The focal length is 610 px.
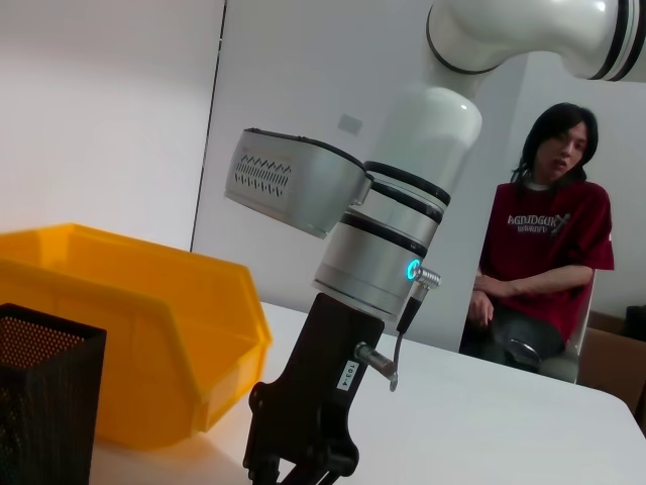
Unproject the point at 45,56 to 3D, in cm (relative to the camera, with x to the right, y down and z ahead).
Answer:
(-22.7, -15.9, 52.1)

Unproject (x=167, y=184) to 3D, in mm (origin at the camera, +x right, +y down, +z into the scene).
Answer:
(-189, -77, 778)

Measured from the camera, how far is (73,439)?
1.202 feet

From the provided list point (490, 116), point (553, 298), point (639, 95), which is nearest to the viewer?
point (490, 116)

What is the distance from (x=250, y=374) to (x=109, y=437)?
0.393 ft

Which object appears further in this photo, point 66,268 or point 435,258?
point 435,258

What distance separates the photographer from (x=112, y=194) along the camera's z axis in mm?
665

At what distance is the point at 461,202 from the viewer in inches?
32.53

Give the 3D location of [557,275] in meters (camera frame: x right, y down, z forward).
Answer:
(0.832, 0.104, 2.138)

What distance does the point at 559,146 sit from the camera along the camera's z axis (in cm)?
206.0

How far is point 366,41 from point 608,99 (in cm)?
218.8

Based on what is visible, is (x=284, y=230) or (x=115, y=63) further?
(x=284, y=230)

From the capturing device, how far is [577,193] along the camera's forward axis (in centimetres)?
218.6

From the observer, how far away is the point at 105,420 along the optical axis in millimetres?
455

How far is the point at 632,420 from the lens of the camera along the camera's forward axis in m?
0.690

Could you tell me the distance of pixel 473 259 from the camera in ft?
2.759

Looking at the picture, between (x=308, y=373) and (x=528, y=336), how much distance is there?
6.016 ft

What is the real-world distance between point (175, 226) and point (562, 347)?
5.396ft

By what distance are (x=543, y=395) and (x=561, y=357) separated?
1460 mm

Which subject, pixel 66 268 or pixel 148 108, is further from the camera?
pixel 148 108

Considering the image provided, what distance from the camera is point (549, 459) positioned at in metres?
0.561

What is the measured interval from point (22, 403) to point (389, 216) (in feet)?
0.715

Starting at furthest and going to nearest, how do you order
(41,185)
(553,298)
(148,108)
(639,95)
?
1. (639,95)
2. (553,298)
3. (148,108)
4. (41,185)
